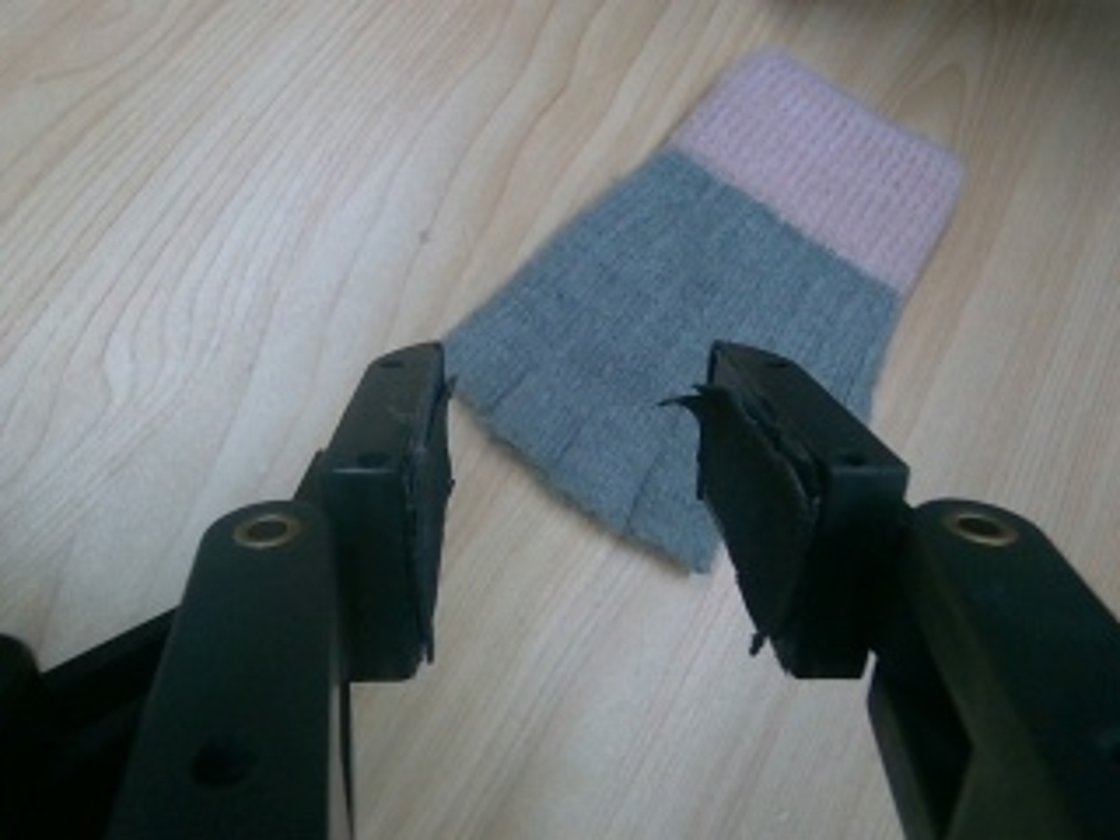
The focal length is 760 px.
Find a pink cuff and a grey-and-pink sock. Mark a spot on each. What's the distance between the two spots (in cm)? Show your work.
Pink cuff: at (852, 180), depth ≈ 24.9 cm
Grey-and-pink sock: at (757, 243), depth ≈ 23.4 cm
Difference in the image plane ≈ 4.3 cm
Depth difference = 24.9 − 23.4 = 1.5 cm
Straight-line distance = √(difference in the image plane² + depth difference²) = √(4.3² + 1.5²) = 4.6 cm
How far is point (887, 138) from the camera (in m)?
0.256
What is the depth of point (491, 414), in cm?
20.6
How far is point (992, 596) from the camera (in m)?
0.065
